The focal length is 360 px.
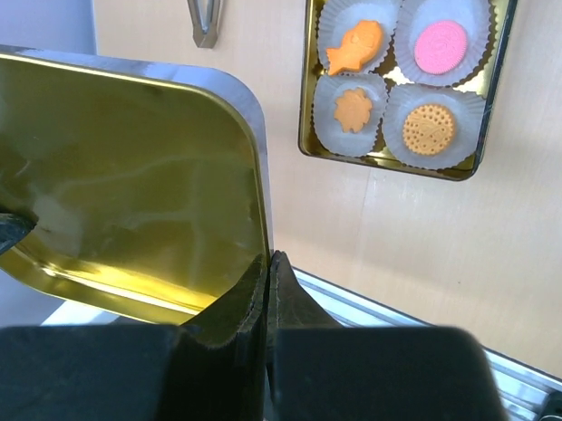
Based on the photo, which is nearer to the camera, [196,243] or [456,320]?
[196,243]

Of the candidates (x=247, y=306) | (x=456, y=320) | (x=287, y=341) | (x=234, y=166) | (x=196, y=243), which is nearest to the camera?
(x=287, y=341)

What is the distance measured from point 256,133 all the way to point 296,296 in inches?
2.04

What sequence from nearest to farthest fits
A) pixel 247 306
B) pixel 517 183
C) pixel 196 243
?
pixel 247 306 < pixel 196 243 < pixel 517 183

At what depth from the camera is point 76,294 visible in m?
0.229

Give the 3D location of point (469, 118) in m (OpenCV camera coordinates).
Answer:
(0.163, -0.080, 0.308)

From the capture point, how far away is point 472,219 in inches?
13.75

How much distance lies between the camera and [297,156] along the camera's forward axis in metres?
0.449

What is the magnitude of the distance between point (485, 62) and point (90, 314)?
1.712ft

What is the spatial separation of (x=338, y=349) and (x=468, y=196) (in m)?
0.362

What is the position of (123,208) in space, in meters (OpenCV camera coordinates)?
(-0.077, -0.001, 0.176)

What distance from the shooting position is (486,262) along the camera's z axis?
0.352m

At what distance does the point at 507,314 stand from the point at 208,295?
31.0 centimetres

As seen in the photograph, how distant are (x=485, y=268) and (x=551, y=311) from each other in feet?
0.220

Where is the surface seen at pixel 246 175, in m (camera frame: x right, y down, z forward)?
(-0.014, -0.014, 0.139)

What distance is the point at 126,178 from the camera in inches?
6.31

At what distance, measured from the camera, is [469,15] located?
298 millimetres

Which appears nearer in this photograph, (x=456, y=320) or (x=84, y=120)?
(x=84, y=120)

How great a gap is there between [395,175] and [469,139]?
88mm

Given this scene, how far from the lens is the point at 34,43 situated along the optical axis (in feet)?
1.858

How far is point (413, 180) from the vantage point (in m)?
0.372

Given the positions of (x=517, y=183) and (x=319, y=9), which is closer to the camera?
(x=517, y=183)

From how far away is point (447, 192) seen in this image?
357 mm
